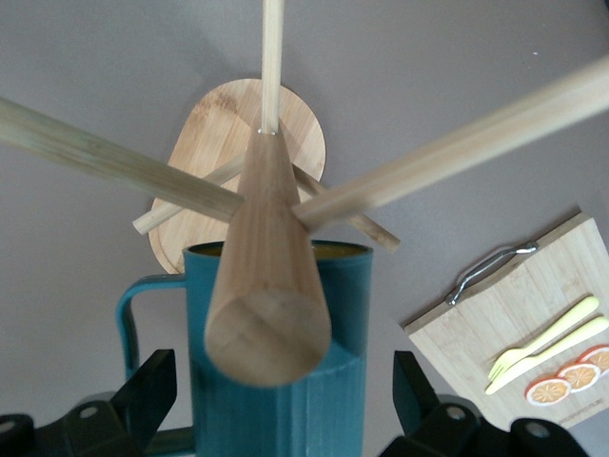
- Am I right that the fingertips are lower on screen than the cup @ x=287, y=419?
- No.
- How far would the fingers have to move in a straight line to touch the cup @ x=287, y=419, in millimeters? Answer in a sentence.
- The cup @ x=287, y=419 lies roughly 55 mm from the fingertips.
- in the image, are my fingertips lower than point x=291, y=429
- No.
